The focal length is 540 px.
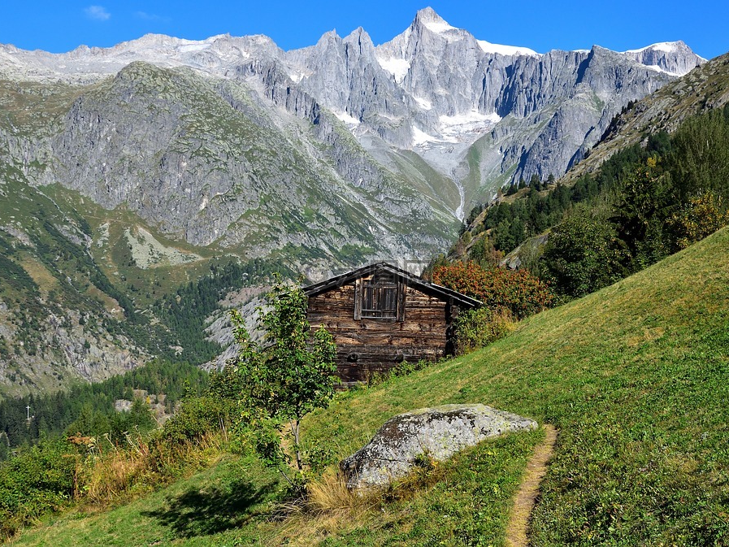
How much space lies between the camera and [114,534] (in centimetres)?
1696

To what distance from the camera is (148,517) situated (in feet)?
58.1

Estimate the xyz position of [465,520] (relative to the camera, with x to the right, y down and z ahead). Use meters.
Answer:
(2.03, 4.99, 10.99)

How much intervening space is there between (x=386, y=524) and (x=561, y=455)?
14.6 ft

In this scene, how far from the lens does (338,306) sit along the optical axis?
121ft

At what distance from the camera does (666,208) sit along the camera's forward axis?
47.8 m

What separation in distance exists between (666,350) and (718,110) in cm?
7058

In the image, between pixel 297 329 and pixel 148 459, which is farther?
pixel 148 459

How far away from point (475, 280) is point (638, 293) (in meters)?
16.0

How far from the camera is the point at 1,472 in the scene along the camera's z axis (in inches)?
820

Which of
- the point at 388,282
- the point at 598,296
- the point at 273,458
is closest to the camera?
the point at 273,458

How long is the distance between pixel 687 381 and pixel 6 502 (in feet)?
74.6

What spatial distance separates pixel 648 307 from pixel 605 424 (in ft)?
36.2

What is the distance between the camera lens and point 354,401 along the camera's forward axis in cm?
2705

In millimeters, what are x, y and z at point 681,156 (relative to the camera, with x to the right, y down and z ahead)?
(35582, -13128, 61074)

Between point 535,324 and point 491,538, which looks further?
point 535,324

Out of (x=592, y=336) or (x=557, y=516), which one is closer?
(x=557, y=516)

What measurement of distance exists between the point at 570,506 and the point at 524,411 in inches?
264

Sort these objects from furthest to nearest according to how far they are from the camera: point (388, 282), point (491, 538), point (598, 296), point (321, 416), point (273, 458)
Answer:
1. point (388, 282)
2. point (598, 296)
3. point (321, 416)
4. point (273, 458)
5. point (491, 538)

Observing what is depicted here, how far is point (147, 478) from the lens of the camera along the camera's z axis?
67.6ft

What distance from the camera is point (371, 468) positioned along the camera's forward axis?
535 inches

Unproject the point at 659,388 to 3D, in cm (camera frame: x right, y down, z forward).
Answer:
(804, 315, 1482)

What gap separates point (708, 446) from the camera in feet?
35.0
